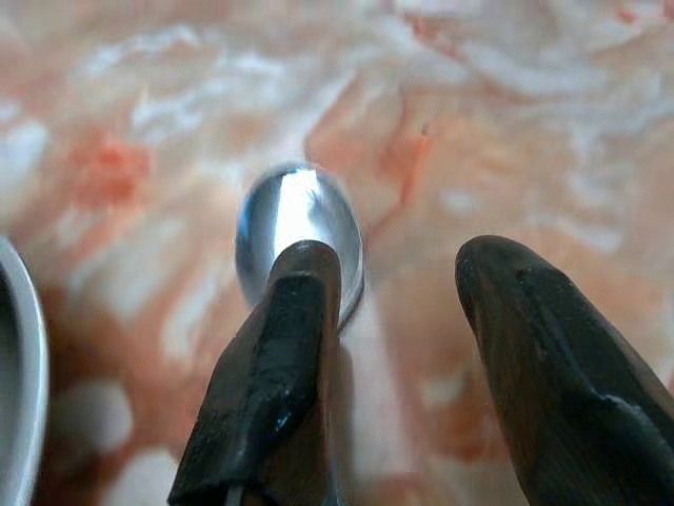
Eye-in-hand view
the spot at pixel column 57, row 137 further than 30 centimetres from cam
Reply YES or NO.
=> NO
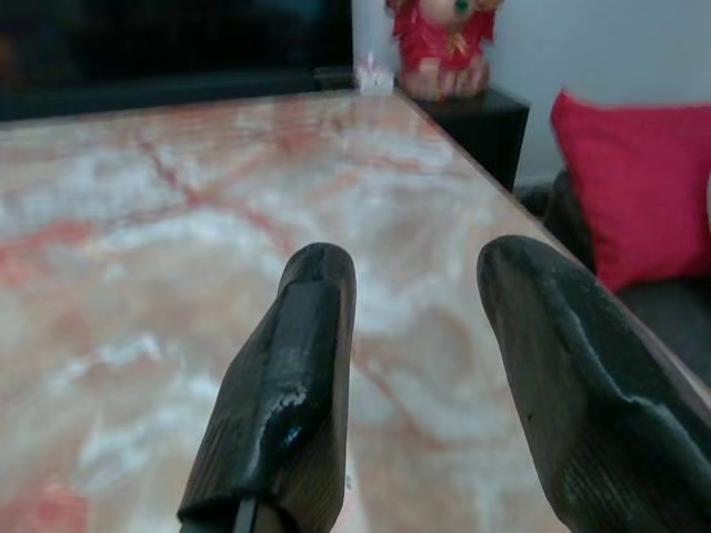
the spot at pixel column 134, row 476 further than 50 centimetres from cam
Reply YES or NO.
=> NO
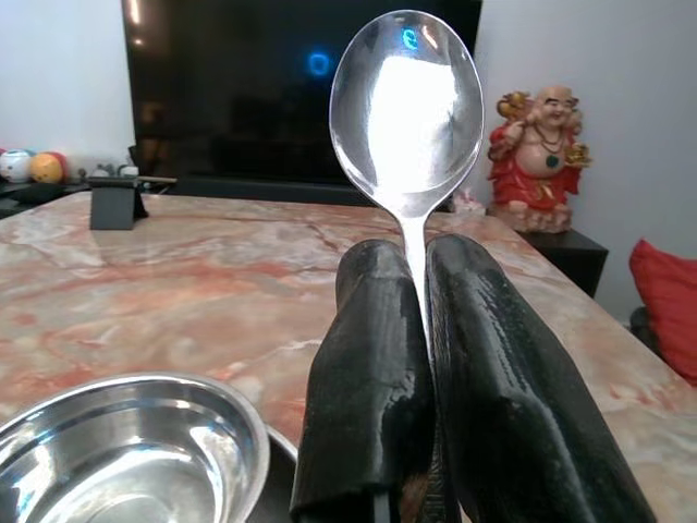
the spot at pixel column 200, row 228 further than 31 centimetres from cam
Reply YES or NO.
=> YES
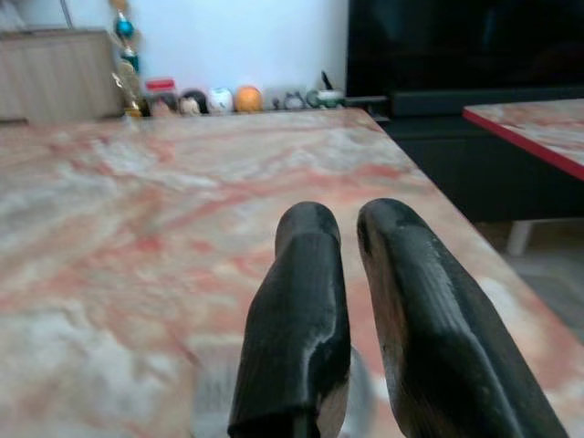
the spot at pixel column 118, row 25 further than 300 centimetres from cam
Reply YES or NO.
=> NO
